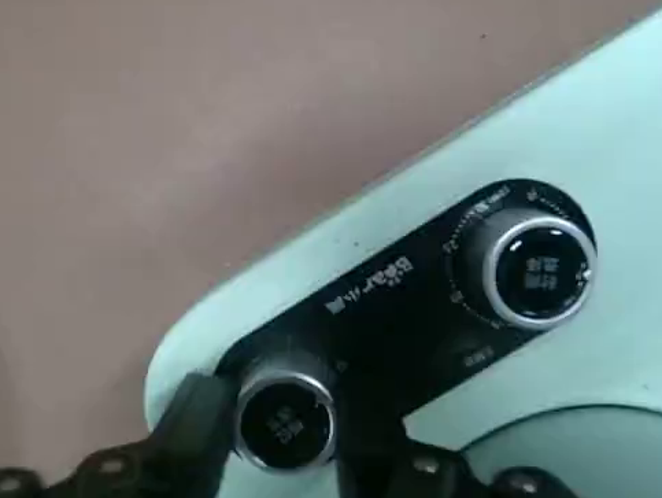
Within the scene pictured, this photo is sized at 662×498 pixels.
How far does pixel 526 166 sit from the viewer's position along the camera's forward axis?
0.541 feet

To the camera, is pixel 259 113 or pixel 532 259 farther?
pixel 259 113

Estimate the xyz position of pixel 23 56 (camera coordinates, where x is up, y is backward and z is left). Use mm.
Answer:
(78, -209, 125)

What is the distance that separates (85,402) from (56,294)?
0.049m

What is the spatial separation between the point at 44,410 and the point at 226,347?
11.7cm

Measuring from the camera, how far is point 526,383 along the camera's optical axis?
0.176 m

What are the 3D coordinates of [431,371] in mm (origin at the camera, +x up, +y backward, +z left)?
(-39, -173, -32)

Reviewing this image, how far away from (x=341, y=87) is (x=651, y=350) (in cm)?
14.6

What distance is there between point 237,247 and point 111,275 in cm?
5.5

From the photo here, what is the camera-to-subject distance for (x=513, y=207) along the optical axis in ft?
0.531

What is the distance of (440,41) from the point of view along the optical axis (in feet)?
0.695

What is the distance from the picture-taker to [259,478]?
177 millimetres

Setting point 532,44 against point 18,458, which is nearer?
point 532,44

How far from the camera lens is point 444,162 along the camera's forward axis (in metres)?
0.165

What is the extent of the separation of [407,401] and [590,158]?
0.315 ft

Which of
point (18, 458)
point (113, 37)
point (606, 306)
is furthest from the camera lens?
point (18, 458)

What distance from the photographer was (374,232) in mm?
167

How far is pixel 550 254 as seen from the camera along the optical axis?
149mm

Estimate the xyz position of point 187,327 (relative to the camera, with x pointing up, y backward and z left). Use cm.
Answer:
(-2.5, -16.9, 4.6)

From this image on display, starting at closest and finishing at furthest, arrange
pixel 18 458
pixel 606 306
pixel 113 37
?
1. pixel 606 306
2. pixel 113 37
3. pixel 18 458

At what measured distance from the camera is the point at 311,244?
16.7cm

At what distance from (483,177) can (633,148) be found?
0.157 ft
